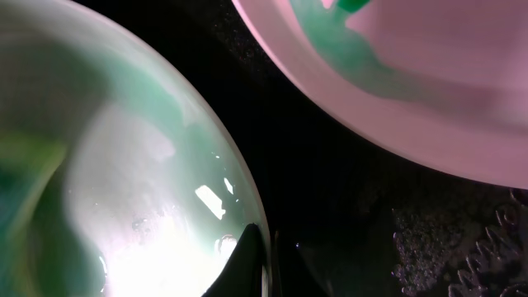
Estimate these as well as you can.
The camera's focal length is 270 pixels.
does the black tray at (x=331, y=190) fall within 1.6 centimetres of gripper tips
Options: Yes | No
No

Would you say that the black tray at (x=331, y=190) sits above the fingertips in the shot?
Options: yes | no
yes

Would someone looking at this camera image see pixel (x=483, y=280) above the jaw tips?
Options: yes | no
no

